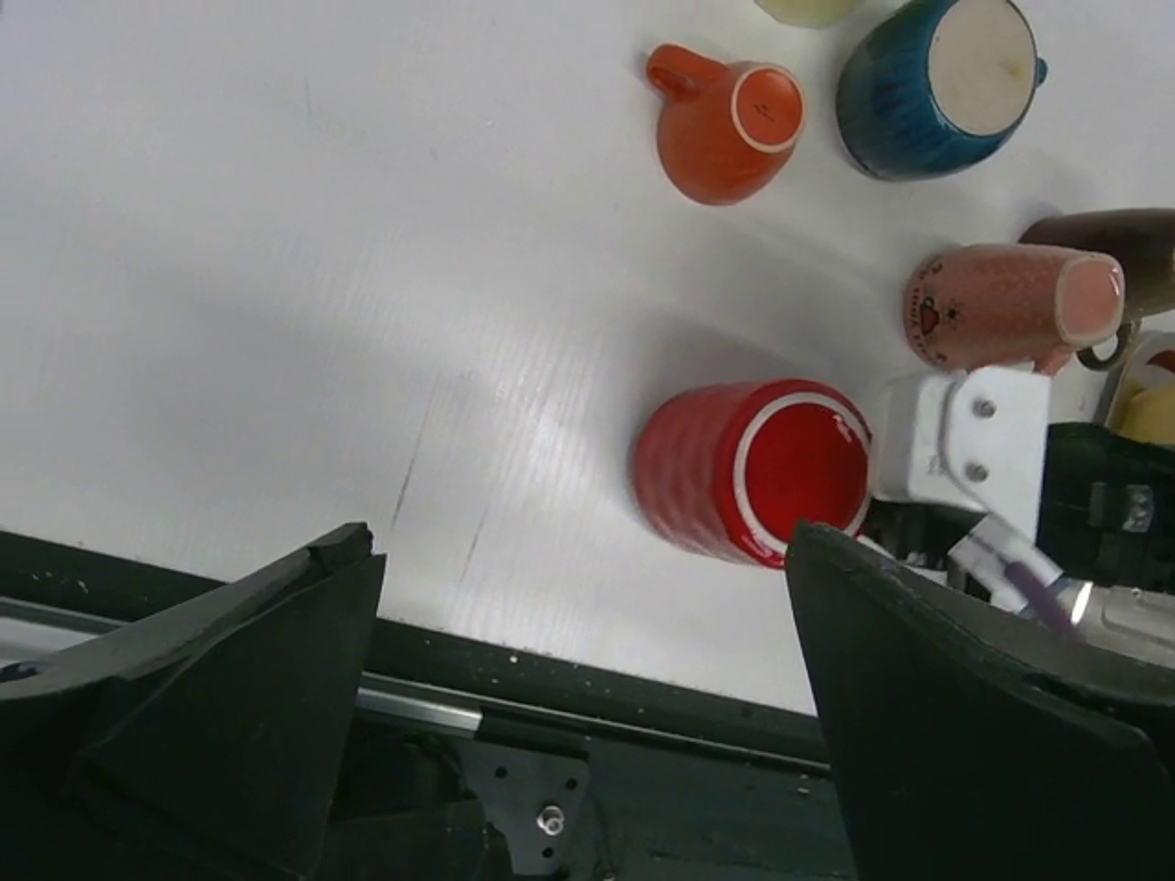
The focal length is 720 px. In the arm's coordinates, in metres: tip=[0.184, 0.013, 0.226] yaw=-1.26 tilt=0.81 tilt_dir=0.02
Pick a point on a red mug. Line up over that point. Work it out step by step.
Red mug: at (744, 459)
Where the gripper would land: (465, 440)
Gap right in the image ≈ 0.097 m
Gap up in the image ≈ -0.002 m
Image right, in the arm's axes = (cos(yaw), sin(yaw)) = (cos(-1.26), sin(-1.26)) = (0.306, -0.952)
Image up, in the arm's axes = (-sin(yaw), cos(yaw)) = (0.952, 0.306)
Move = gap right * image right + gap up * image up = 0.097 * (0.306, -0.952) + (-0.002) * (0.952, 0.306) = (0.028, -0.093) m
New position = tip + move = (0.184, 0.013) + (0.028, -0.093) = (0.212, -0.080) m
Length of the move = sqrt(0.028^2 + (-0.093)^2) = 0.097 m
Lined up before moving (within 0.02 m)? 0.097 >= 0.02, so no
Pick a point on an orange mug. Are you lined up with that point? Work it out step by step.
Orange mug: at (731, 118)
Where the gripper would land: (465, 440)
Gap right in the image ≈ 0.111 m
Gap up in the image ≈ 0.142 m
Image right, in the arm's axes = (cos(yaw), sin(yaw)) = (cos(-1.26), sin(-1.26)) = (0.306, -0.952)
Image up, in the arm's axes = (-sin(yaw), cos(yaw)) = (0.952, 0.306)
Move = gap right * image right + gap up * image up = 0.111 * (0.306, -0.952) + 0.142 * (0.952, 0.306) = (0.169, -0.062) m
New position = tip + move = (0.184, 0.013) + (0.169, -0.062) = (0.353, -0.049) m
Length of the move = sqrt(0.169^2 + (-0.062)^2) = 0.180 m
Lined up (within 0.02 m)? 0.180 >= 0.02, so no
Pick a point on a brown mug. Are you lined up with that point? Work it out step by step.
Brown mug: at (1135, 237)
Where the gripper would land: (465, 440)
Gap right in the image ≈ 0.335 m
Gap up in the image ≈ 0.100 m
Image right, in the arm's axes = (cos(yaw), sin(yaw)) = (cos(-1.26), sin(-1.26)) = (0.306, -0.952)
Image up, in the arm's axes = (-sin(yaw), cos(yaw)) = (0.952, 0.306)
Move = gap right * image right + gap up * image up = 0.335 * (0.306, -0.952) + 0.100 * (0.952, 0.306) = (0.198, -0.288) m
New position = tip + move = (0.184, 0.013) + (0.198, -0.288) = (0.382, -0.275) m
Length of the move = sqrt(0.198^2 + (-0.288)^2) = 0.349 m
Lined up (within 0.02 m)? 0.349 >= 0.02, so no
